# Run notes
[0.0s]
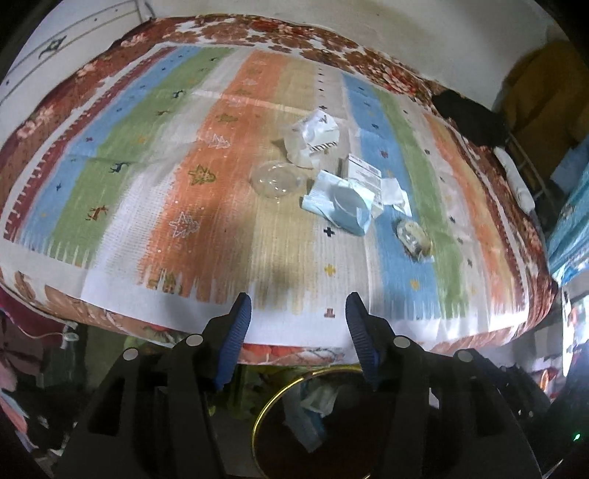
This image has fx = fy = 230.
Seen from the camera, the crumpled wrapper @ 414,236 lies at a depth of 32.9 cm.
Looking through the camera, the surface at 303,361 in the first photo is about 26.7 cm away.
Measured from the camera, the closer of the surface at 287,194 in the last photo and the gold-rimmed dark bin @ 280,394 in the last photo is the gold-rimmed dark bin @ 280,394 in the last photo.
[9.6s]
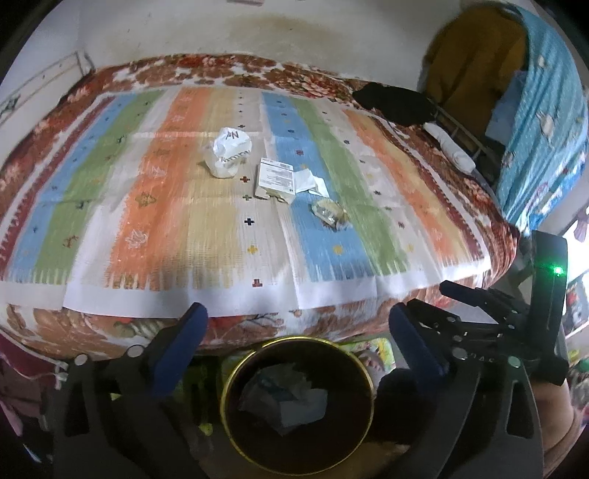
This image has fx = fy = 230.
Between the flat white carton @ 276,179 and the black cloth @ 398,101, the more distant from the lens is the black cloth.
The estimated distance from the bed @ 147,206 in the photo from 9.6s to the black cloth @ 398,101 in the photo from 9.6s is 135.1 cm.
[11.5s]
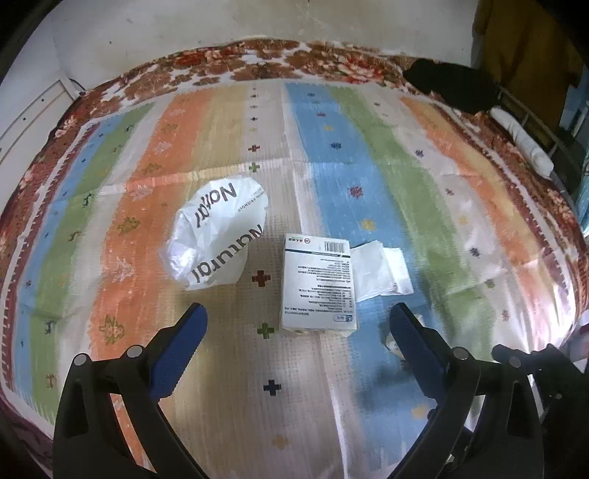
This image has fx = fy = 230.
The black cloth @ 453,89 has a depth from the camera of 64.5 cm.
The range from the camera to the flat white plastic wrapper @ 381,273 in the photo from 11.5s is 23.0 cm.
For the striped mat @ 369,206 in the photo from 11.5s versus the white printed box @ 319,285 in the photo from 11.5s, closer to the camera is the white printed box.
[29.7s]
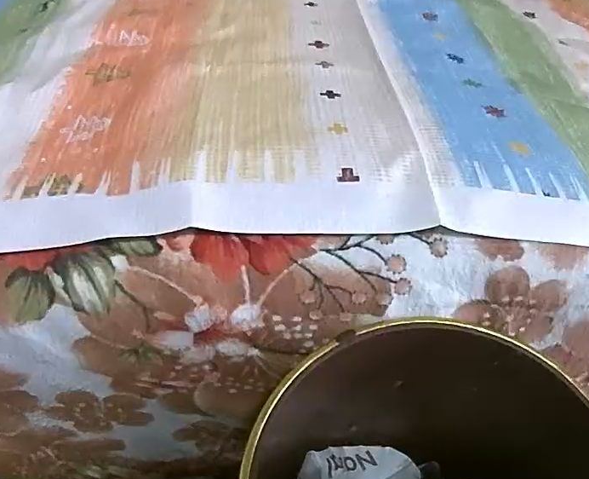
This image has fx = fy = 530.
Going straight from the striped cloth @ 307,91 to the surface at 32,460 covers 42.8 cm.
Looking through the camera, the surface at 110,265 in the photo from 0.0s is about 20.2 cm away.
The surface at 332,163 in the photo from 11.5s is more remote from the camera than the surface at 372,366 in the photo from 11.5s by 15.3 cm.
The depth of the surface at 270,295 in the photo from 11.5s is 23.3 cm.
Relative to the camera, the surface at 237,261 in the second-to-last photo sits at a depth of 23.5 cm.
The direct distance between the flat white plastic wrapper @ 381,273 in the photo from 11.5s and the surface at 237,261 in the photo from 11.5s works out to 15.4 cm.
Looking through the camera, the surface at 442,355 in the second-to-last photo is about 6.5 cm away.
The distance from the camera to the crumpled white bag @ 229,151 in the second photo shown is 40.1 cm.
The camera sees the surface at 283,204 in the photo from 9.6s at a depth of 41.6 cm.
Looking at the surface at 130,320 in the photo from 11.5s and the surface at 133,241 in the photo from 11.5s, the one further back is the surface at 133,241 in the photo from 11.5s.
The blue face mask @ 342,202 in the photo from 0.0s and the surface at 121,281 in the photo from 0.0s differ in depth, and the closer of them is the surface at 121,281 in the photo from 0.0s.
